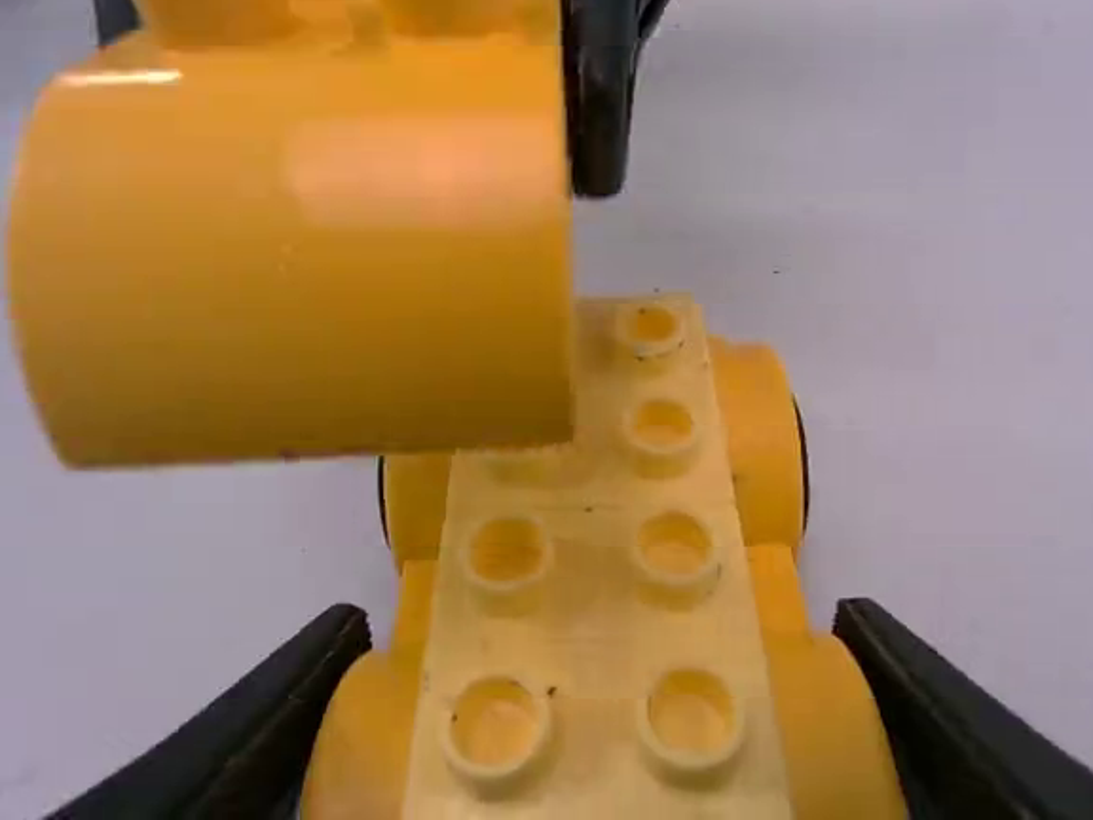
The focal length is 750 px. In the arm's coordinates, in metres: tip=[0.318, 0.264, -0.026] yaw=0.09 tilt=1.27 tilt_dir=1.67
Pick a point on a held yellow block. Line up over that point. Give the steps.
Held yellow block: pixel (310, 251)
Going straight down, the gripper lands at: (611, 646)
Error right in the picture ≈ -0.016 m
Error up in the picture ≈ -0.010 m (as if seen from straight overhead; perspective puts the point's pixel above the landing spot)
Picture right, in the arm's axes = (cos(yaw), sin(yaw)) = (cos(0.09), sin(0.09)) = (0.996, 0.090)
Picture up, in the arm's axes = (-sin(yaw), cos(yaw)) = (-0.090, 0.996)
Move = error right × picture right + error up × picture up = -0.016 × (0.996, 0.090) + (-0.010) × (-0.090, 0.996) = (-0.015, -0.011) m
Goal = tip + move = (0.318, 0.264) + (-0.015, -0.011) = (0.303, 0.253) m
Length of the move = √((-0.015)² + (-0.011)²) = 0.019 m
Lined up already (within 0.02 m)? 0.019 < 0.02, so yes
